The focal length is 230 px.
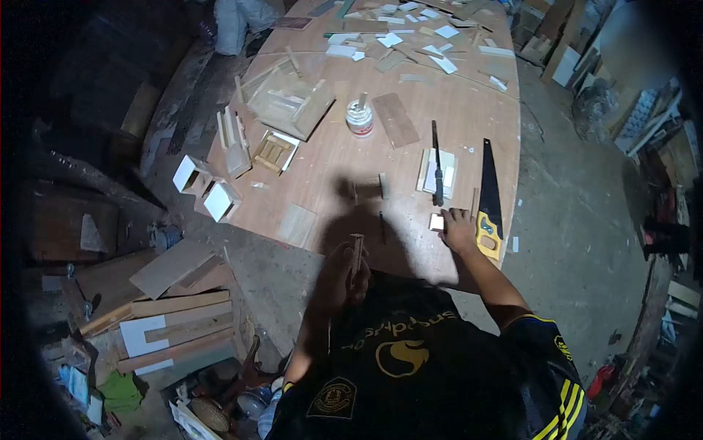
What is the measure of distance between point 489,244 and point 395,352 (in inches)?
21.12

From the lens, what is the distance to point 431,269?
0.68 metres

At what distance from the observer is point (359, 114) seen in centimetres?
58.8

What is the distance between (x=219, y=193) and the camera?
667mm

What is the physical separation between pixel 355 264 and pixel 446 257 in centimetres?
43.6

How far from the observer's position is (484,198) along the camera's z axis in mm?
672

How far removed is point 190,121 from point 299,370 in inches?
104.59

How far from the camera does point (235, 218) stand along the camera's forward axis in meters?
0.73

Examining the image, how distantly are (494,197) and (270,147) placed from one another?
2.566ft

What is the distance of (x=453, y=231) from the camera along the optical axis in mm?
588

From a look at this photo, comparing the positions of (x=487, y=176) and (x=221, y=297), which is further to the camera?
(x=221, y=297)

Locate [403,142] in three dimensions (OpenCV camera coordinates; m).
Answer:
(0.129, -0.278, 0.689)

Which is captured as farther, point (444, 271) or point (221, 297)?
point (221, 297)

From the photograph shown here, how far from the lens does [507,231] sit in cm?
66.9

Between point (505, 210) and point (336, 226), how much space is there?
58.3 centimetres

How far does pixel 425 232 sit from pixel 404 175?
0.637ft

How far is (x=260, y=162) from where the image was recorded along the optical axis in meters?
0.69

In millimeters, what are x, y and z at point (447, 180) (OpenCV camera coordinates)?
(253, -142, 638)

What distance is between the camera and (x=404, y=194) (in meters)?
0.69

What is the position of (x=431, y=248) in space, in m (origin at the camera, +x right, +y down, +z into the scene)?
(0.214, 0.066, 0.690)
